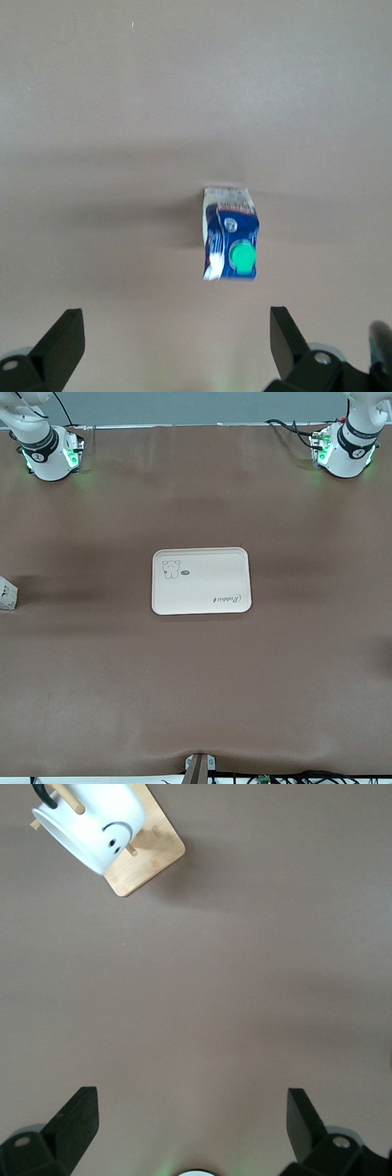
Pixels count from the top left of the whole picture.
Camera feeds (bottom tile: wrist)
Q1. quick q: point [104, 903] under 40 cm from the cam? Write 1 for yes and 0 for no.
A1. 0

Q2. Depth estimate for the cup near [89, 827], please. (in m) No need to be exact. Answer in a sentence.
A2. The distance between the lens and the cup near [89, 827] is 0.34 m.

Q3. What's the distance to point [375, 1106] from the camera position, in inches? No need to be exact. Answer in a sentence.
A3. The distance between the lens and point [375, 1106] is 25 in.

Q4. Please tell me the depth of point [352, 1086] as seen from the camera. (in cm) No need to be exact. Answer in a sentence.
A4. Point [352, 1086] sits 64 cm from the camera.

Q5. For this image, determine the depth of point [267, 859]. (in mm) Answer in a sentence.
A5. The distance from the camera to point [267, 859] is 595 mm.

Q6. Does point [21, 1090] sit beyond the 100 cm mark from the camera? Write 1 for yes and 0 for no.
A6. 0

